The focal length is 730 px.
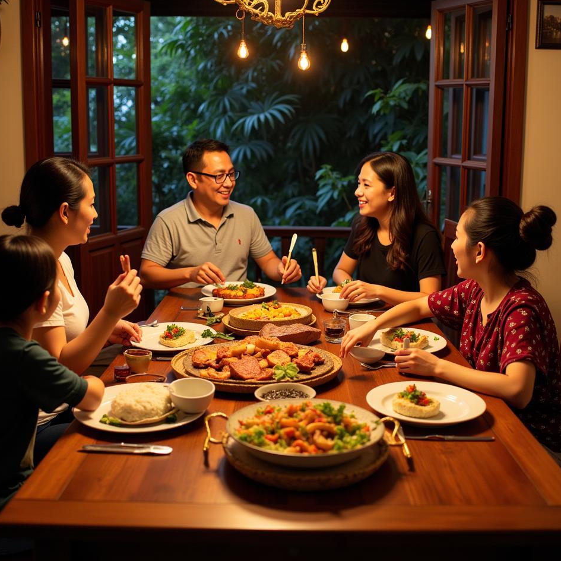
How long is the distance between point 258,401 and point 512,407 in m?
0.70

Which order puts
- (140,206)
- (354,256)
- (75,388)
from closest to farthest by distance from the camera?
1. (75,388)
2. (354,256)
3. (140,206)

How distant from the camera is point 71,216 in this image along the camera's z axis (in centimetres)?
218

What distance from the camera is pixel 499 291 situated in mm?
2075

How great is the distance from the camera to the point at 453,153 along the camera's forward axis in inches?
155

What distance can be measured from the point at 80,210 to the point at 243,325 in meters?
0.62

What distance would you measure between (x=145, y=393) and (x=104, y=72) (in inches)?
103

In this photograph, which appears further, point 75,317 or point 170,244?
point 170,244

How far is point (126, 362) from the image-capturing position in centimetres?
194

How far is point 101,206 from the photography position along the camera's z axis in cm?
388

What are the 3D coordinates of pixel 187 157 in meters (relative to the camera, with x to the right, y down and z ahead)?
(-0.43, -0.57, 3.39)

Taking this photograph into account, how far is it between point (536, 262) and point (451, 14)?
1.39m

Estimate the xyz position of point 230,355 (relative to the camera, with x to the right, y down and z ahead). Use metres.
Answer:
(-0.13, 0.20, 1.91)

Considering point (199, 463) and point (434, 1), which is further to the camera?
point (434, 1)

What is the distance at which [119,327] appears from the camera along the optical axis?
224cm

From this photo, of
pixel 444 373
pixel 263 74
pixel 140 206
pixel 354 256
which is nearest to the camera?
pixel 444 373

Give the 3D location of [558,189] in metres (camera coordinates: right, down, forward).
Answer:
(1.37, -0.45, 3.59)

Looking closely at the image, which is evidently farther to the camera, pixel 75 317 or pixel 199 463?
pixel 75 317

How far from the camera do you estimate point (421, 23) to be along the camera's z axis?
5.97 m

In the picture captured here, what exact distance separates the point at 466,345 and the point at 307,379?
675 millimetres

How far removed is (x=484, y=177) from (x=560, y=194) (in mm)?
372

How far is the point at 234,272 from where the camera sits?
11.5ft

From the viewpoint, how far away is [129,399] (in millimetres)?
1556
